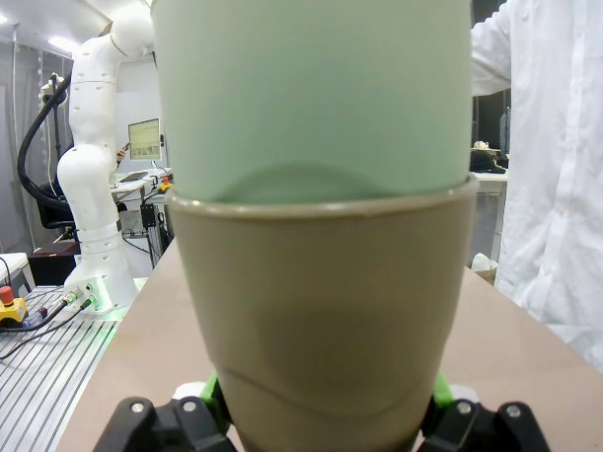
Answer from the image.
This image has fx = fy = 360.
> Estimate the distance between the camera and the spot at (113,170). In cm, please. Roughly is fine. Answer in JSON.
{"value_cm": 76}
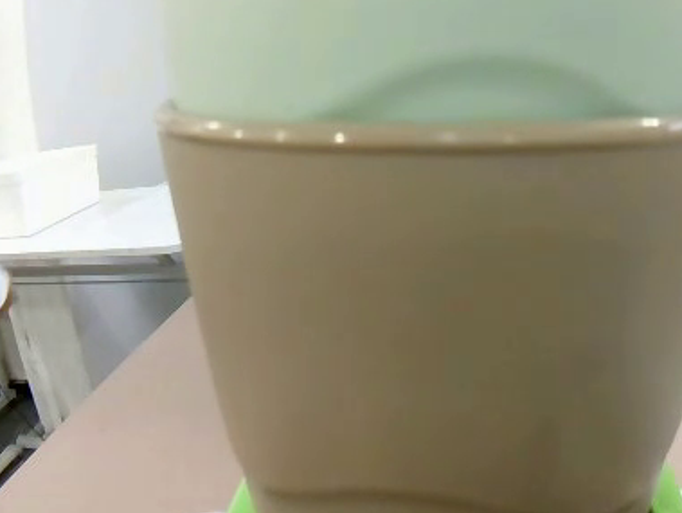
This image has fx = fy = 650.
> Estimate the distance between the camera and the spot at (222,308). In cm, please. Roughly is fine. Answer in JSON.
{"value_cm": 7}
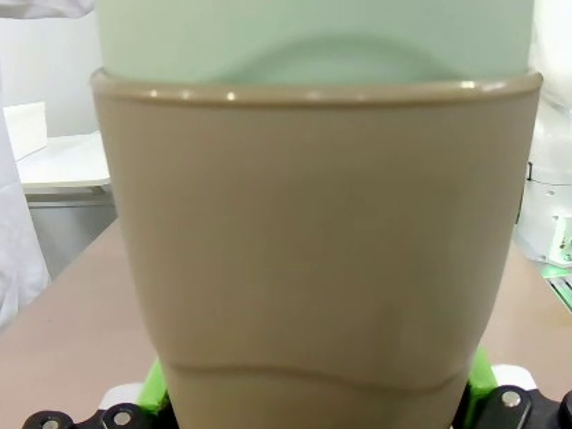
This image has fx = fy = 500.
> Estimate the distance between the camera and the spot at (344,244). In cm, please. Roughly is fine. Answer in JSON.
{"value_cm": 6}
